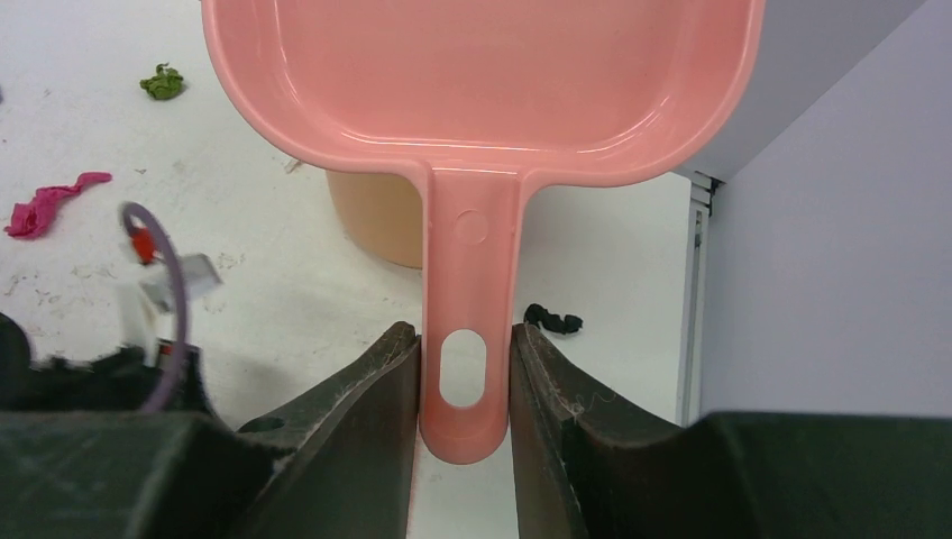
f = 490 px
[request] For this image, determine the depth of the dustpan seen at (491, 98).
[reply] Around 147 mm
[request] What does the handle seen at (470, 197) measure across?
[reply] Around 23 mm
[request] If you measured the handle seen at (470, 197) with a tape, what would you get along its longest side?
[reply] Around 80 mm
